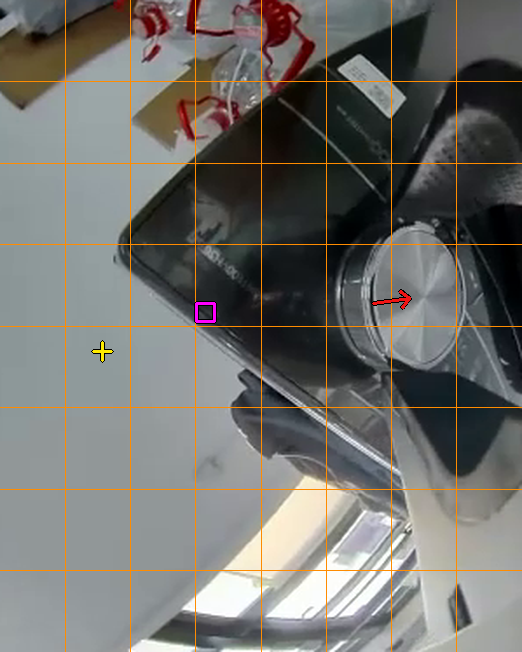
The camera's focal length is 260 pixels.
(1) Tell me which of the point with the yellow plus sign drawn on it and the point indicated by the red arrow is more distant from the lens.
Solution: the point with the yellow plus sign drawn on it
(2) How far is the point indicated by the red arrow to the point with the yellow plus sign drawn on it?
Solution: around 0.823 m
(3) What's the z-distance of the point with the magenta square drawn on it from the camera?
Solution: around 0.103 m
